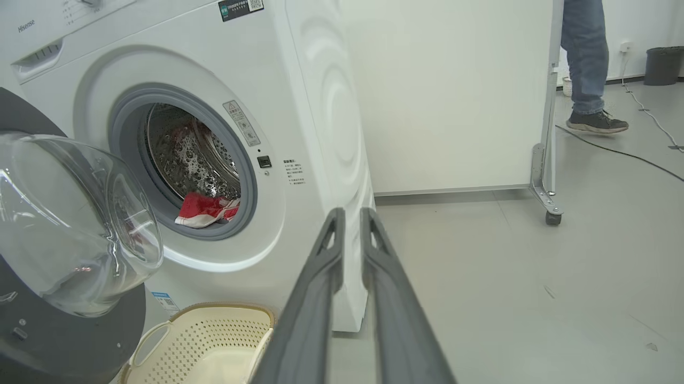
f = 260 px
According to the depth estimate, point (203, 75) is 42.1 centimeters from the camera.
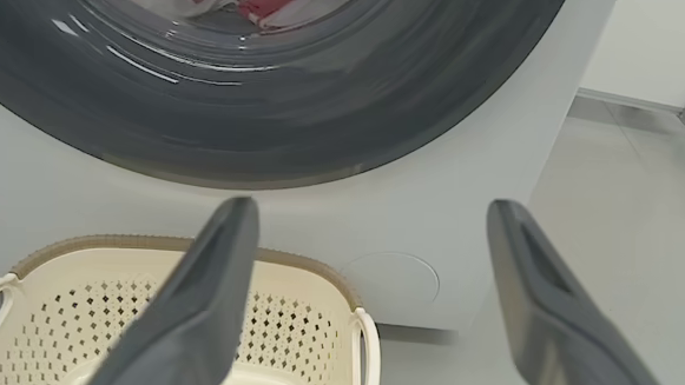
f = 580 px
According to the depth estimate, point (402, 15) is 41.4 centimeters from the camera.
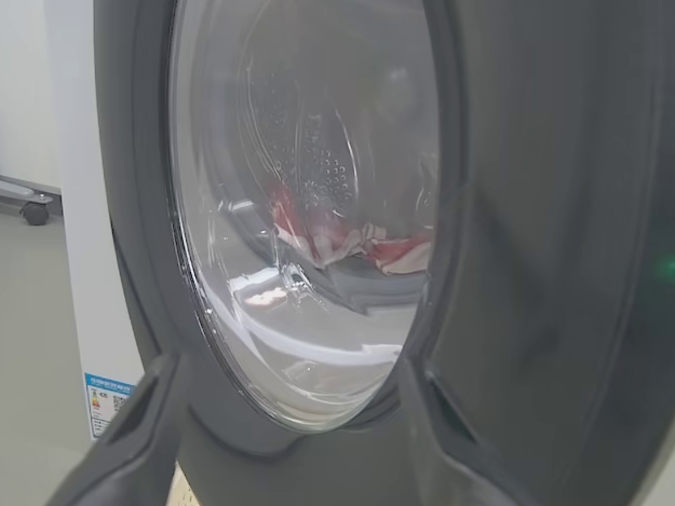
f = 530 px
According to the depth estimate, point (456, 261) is 14.2 centimeters from the camera.
